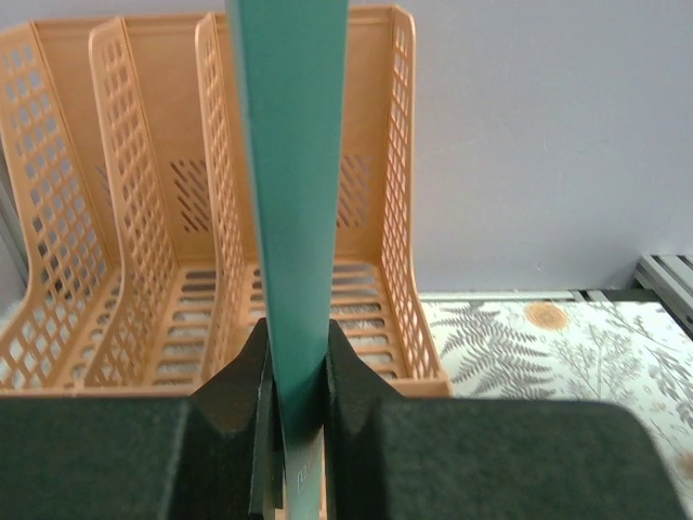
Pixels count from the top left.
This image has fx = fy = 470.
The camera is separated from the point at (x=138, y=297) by 405 mm.
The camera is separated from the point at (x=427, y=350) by 340 mm.
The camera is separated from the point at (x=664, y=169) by 525 mm.
